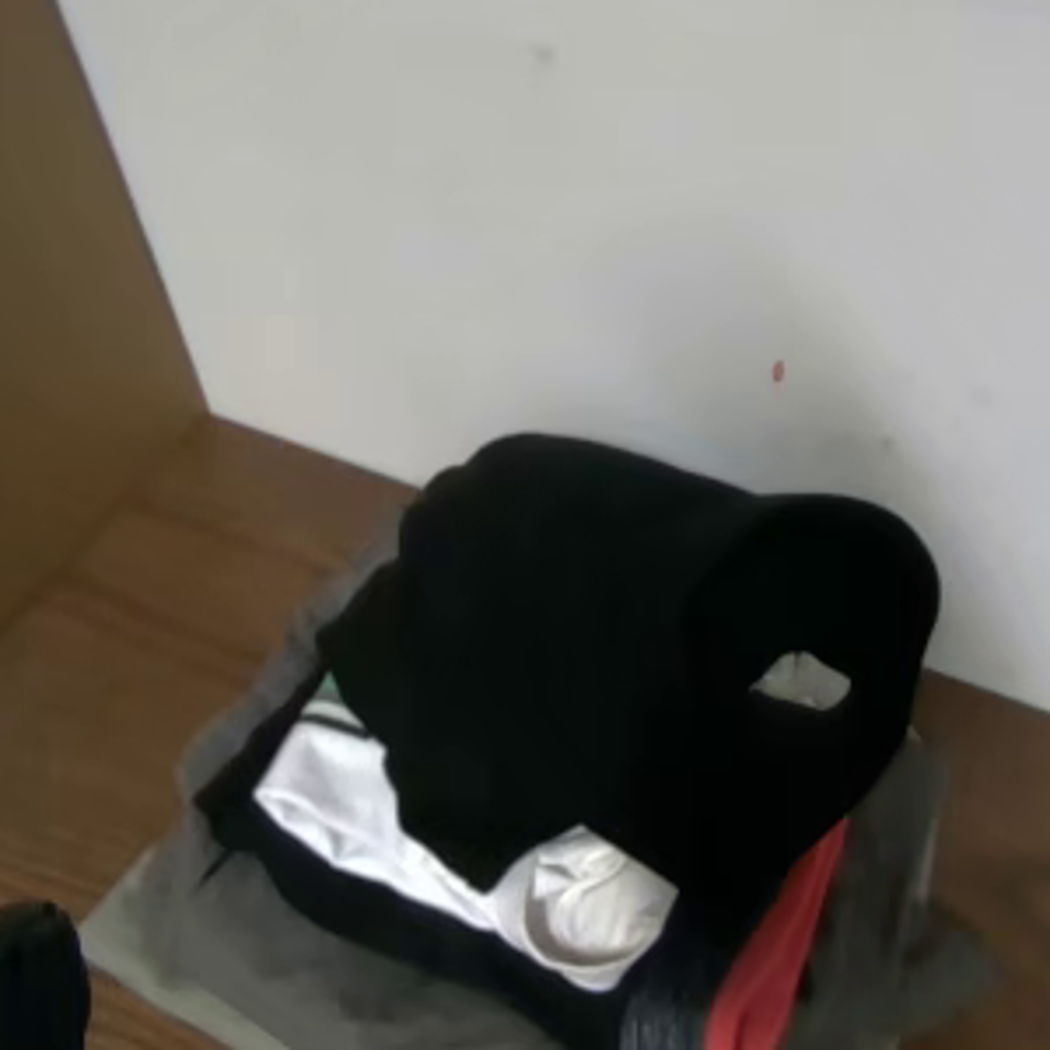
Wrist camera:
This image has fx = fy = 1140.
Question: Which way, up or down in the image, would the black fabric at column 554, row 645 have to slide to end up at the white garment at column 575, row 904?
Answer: Down.

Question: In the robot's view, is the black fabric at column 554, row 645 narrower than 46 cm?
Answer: Yes.

